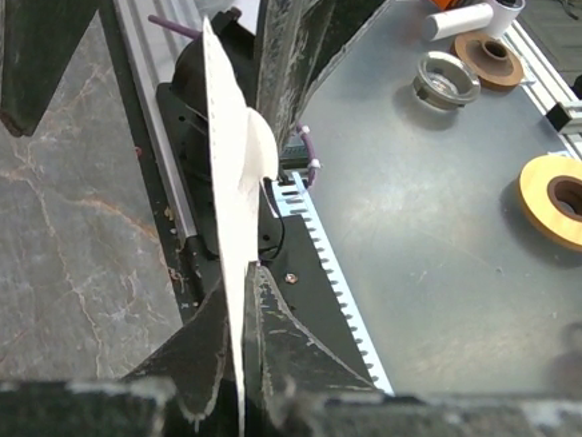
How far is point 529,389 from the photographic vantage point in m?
0.511

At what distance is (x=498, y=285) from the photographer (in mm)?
567

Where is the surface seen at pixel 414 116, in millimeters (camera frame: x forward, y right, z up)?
(669, 140, 117)

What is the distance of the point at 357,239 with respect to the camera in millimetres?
543

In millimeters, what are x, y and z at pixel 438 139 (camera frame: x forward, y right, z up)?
(660, 164, 89)

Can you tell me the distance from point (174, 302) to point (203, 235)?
63mm

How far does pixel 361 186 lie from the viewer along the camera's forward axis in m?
0.583

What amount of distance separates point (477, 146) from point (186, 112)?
0.340 metres

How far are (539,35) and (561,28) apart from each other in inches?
7.34

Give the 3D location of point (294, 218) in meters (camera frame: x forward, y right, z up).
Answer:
(0.528, 0.002, 0.000)

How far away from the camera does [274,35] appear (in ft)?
0.411

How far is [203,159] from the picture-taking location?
0.507 meters

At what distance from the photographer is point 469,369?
503mm

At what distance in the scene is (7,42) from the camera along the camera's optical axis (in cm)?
13.7

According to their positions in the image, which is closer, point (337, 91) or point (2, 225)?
point (2, 225)

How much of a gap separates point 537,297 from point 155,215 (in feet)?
1.220

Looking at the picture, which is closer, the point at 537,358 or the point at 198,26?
the point at 537,358

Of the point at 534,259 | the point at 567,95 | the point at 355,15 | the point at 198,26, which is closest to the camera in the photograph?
the point at 355,15

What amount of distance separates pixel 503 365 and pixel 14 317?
0.404 meters

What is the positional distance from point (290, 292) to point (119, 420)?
0.455m

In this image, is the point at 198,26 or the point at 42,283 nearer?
the point at 42,283

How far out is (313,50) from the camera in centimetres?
15.1

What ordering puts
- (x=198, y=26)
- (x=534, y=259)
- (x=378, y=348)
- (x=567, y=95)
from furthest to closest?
(x=567, y=95), (x=198, y=26), (x=534, y=259), (x=378, y=348)
